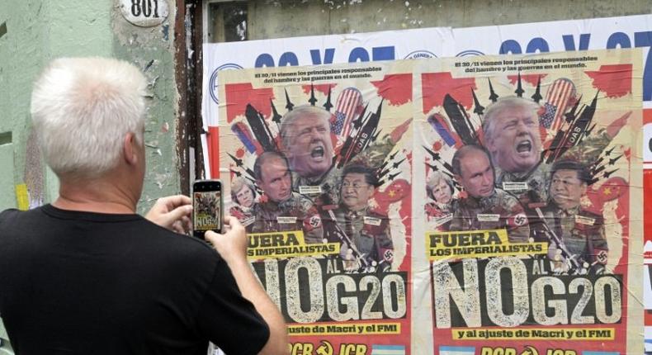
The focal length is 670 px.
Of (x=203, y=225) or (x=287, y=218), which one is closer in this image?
(x=203, y=225)

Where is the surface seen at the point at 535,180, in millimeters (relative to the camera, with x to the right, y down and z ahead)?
(888, 12, 2861)

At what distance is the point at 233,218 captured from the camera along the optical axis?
174cm

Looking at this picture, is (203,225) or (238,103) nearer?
(203,225)

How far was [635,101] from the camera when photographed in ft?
9.01

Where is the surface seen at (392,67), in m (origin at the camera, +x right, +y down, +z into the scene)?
(0.29, -0.49, 2.98)

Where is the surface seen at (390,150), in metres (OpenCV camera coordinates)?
(0.29, -0.12, 2.99)

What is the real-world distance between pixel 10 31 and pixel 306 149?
200 centimetres

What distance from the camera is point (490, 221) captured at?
290cm

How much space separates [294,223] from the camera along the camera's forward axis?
10.1ft

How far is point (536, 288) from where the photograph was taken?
2867 millimetres

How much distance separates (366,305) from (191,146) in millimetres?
1100

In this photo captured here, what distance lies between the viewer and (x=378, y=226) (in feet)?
9.87

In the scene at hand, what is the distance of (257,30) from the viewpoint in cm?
313

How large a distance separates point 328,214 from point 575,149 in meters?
1.10

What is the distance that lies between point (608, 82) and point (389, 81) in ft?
2.97

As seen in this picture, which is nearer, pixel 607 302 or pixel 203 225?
pixel 203 225

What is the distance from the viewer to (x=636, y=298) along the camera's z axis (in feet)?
9.11

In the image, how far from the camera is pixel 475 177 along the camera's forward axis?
2.91 m

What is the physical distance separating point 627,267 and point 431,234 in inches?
31.9

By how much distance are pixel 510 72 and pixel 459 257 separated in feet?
2.71
